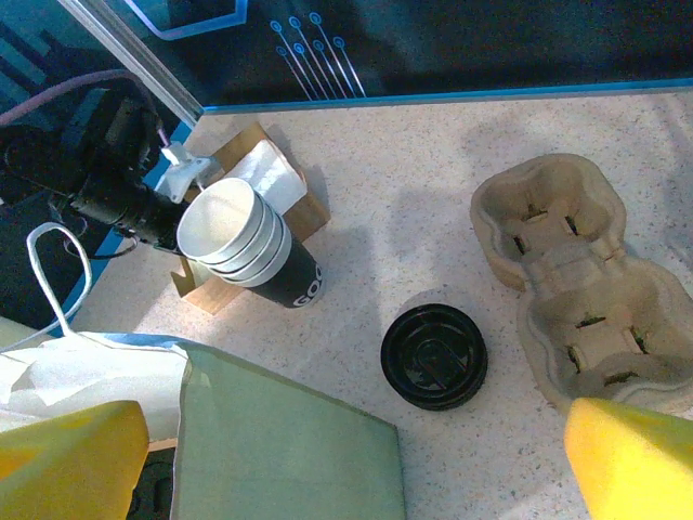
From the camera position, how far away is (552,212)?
37.9cm

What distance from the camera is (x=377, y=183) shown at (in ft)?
1.785

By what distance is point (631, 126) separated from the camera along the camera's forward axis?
42.5 cm

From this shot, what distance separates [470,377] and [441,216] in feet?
0.644

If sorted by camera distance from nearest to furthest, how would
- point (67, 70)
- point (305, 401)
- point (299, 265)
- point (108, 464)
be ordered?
point (108, 464) < point (305, 401) < point (299, 265) < point (67, 70)

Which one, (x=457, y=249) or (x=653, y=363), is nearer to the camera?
(x=653, y=363)

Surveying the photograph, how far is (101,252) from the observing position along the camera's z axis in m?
0.777

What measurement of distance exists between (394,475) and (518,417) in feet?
0.369

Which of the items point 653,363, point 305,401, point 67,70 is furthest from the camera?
point 67,70

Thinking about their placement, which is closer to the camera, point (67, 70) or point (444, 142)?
point (444, 142)

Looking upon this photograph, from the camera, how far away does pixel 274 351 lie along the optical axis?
1.610ft

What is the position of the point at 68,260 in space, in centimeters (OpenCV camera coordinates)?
(-50.6, -0.7, 76.1)

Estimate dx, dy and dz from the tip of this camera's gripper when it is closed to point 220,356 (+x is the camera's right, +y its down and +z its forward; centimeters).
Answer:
(-6.1, 0.9, 10.4)

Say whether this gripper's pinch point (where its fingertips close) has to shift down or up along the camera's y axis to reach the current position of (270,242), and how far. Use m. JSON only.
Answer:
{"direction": "up", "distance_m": 0.055}

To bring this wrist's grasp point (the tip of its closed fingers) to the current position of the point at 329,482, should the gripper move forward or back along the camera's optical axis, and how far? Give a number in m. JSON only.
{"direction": "forward", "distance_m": 0.161}

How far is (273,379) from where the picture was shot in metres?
0.232

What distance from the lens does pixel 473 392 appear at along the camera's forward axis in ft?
1.152

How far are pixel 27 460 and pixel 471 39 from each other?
21.99 inches

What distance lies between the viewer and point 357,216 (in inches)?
20.97

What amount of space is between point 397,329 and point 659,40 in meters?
0.387

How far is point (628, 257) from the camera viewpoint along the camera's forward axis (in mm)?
295

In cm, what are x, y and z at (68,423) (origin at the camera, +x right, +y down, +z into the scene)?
(-5.3, 3.0, 7.9)

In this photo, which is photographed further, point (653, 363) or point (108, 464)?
point (653, 363)

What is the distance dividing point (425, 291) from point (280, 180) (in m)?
0.288

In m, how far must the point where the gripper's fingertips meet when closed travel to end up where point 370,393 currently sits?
0.335

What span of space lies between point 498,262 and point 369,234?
200mm

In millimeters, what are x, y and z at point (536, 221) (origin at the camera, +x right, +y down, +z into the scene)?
(170, -39, 382)
